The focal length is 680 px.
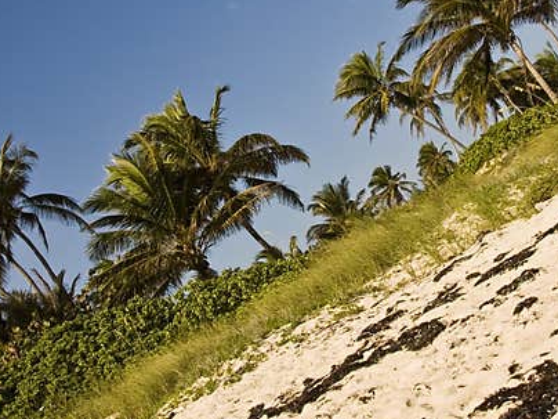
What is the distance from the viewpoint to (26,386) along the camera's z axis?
46.0 feet

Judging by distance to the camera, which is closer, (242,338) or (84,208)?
(242,338)

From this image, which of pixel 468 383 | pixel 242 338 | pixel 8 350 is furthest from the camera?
pixel 8 350

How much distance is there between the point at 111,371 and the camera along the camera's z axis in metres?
13.9

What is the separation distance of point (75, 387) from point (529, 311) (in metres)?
10.5

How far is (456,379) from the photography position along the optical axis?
539 cm

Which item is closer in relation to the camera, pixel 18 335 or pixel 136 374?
pixel 136 374

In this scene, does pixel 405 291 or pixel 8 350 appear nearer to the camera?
pixel 405 291

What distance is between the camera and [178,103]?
22276 millimetres

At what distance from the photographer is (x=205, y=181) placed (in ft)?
69.3

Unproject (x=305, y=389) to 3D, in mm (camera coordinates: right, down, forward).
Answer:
(251, 1823, 7252)

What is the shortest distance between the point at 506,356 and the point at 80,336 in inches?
453

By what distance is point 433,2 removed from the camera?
78.0ft

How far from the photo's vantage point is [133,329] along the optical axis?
48.1 feet

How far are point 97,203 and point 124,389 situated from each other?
8649mm

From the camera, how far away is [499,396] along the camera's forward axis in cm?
466

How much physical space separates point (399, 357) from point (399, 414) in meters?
1.37

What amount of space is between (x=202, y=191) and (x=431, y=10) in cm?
1031

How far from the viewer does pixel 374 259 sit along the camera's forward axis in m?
11.8

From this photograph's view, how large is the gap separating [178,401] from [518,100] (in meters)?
33.5

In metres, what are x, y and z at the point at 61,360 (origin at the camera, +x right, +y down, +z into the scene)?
(-4.67, 3.21, 14.54)

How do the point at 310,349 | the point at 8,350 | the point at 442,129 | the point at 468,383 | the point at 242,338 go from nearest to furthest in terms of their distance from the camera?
the point at 468,383
the point at 310,349
the point at 242,338
the point at 8,350
the point at 442,129

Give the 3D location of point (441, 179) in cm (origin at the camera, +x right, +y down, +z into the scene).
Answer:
(410, -82, 1803)
